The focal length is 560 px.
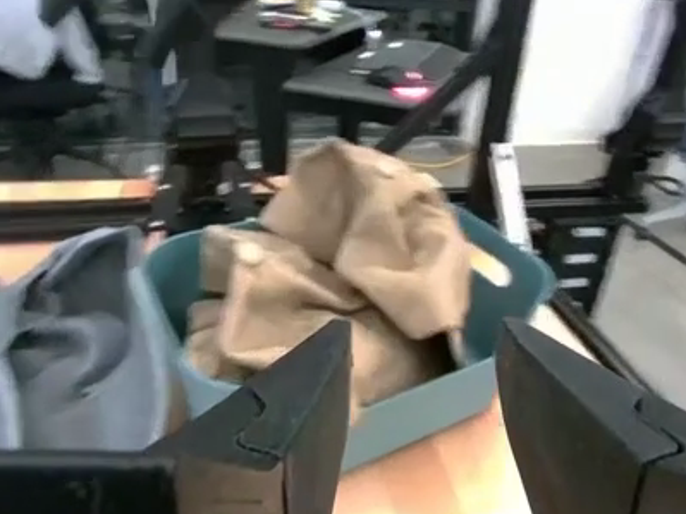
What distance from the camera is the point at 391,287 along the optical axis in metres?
0.368

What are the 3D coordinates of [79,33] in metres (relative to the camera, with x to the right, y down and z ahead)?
(-1.350, -1.152, 2.903)

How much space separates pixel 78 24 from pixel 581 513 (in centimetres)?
336.4

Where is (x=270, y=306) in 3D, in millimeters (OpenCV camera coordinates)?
(-43, 30, 345)

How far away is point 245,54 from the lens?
3.986ft

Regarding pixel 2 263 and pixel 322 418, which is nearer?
pixel 322 418

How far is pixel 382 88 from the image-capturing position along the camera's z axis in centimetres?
115.7

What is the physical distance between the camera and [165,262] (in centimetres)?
43.3

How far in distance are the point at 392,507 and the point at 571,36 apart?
3.690m

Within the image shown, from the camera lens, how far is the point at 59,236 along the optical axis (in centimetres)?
66.9

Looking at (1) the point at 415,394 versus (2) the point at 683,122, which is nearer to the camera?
(1) the point at 415,394

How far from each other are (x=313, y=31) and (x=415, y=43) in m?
0.327

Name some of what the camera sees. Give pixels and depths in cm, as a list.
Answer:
- bin (385, 422): 37.3 cm

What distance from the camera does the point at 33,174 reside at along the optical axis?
9.454 ft

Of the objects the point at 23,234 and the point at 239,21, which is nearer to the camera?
the point at 23,234

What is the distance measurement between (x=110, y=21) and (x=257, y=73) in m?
2.347

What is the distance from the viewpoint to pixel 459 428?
1.454 feet

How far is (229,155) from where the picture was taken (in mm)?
643
